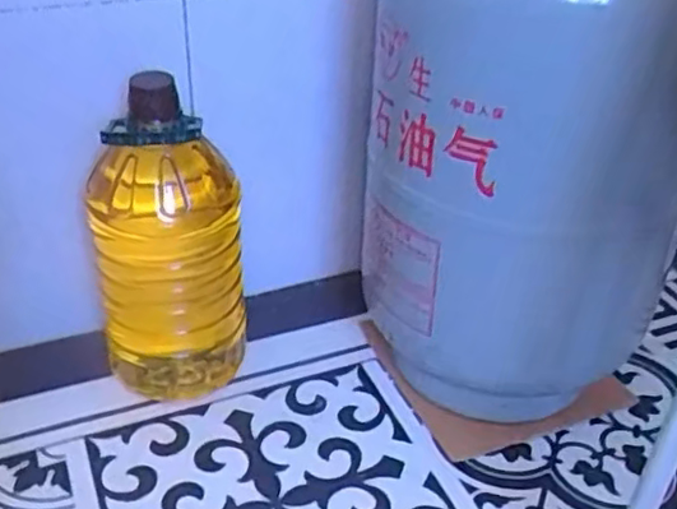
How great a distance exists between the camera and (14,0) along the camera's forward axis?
678 mm

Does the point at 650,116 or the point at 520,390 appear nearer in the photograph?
the point at 650,116

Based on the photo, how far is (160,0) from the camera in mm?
751

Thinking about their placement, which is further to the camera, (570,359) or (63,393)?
(63,393)

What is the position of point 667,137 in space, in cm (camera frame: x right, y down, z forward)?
(25.7, -9.1, 61.7)

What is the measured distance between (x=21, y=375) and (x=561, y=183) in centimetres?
61.9

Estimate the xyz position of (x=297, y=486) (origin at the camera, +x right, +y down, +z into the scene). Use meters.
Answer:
(-0.040, 0.228, 0.756)

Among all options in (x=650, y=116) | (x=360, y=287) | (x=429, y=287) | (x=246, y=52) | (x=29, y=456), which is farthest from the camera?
(x=360, y=287)

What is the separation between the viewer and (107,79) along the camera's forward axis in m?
0.780

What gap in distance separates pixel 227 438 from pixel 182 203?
0.816 feet

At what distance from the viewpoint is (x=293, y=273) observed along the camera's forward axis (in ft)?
3.596

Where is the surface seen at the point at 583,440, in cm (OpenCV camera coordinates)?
(25.0, 19.0, 79.7)

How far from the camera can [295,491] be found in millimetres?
749

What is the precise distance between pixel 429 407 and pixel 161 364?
11.51 inches

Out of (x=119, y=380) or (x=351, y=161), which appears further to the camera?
(x=351, y=161)

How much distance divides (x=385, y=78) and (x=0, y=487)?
1.778 feet

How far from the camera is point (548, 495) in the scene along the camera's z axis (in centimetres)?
74.4

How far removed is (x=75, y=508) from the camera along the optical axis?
0.732 m

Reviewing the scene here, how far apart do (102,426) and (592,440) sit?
50.9 cm

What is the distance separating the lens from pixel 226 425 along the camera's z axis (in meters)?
0.815

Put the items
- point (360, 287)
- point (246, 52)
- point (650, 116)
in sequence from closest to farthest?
point (650, 116) → point (246, 52) → point (360, 287)

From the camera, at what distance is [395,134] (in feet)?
2.150

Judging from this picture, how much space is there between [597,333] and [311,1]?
1.372ft
